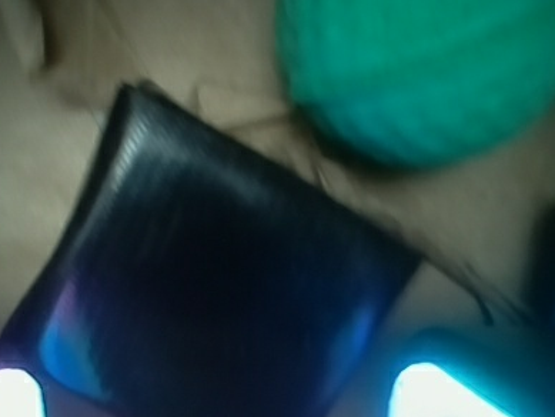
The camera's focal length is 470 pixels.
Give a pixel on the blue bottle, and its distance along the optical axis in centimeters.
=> Not in this picture.
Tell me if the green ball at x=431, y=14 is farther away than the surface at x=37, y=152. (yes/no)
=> No.
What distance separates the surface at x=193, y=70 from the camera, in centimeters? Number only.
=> 8.4
